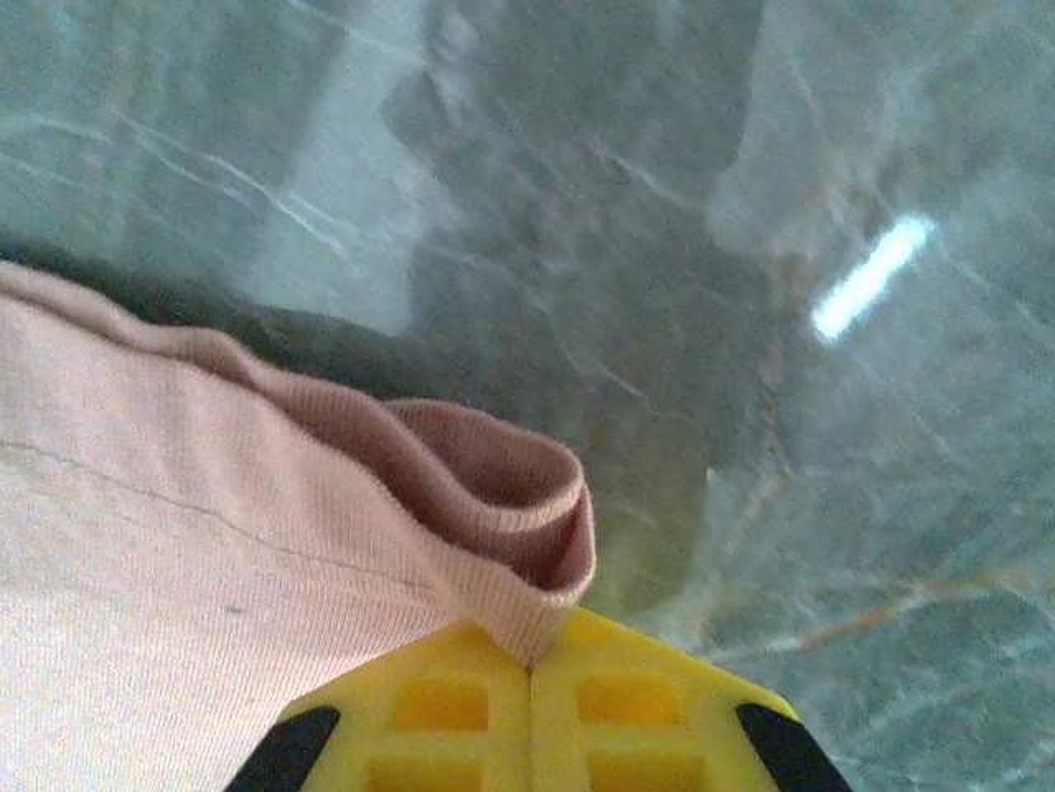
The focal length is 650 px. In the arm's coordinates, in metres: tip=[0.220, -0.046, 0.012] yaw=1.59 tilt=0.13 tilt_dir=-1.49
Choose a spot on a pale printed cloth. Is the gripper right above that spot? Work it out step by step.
Pale printed cloth: at (228, 527)
Going straight down, the gripper lands at: (537, 626)
Offset right in the picture: about -0.042 m
Offset up in the picture: about 0.019 m
Picture right, in the arm's axes = (cos(yaw), sin(yaw)) = (cos(1.59), sin(1.59)) = (-0.019, 1.000)
Picture up, in the arm's axes = (-sin(yaw), cos(yaw)) = (-1.000, -0.019)
Move = offset right * picture right + offset up * picture up = -0.042 * (-0.019, 1.000) + 0.019 * (-1.000, -0.019) = (-0.018, -0.042) m
New position = tip + move = (0.220, -0.046) + (-0.018, -0.042) = (0.202, -0.088) m
Distance to move = sqrt((-0.018)^2 + (-0.042)^2) = 0.046 m
Lined up (within 0.02 m)? 0.046 >= 0.02, so no
